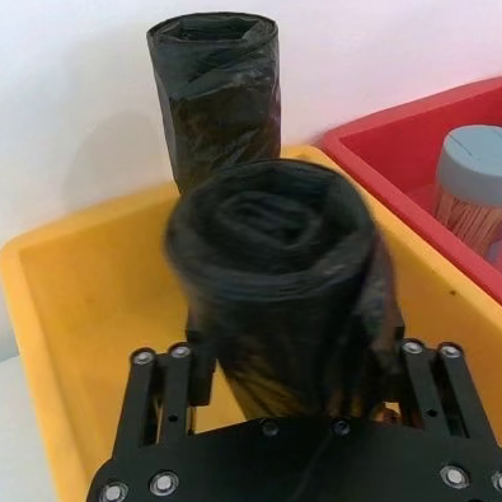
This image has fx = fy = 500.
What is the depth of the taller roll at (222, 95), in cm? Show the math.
Physical span ≈ 4.5 cm
Opposite edges: (161, 108), (278, 85)
Apparent span = sqrt((278 - 161)^2 + (108 - 85)^2) = 119 px
Distance from the camera = focal length * physical span / apparent span = 500 * 4.5 / 119 = 18.9 cm
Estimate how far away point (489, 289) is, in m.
0.21
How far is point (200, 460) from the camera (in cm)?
10.6
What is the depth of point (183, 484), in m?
0.10
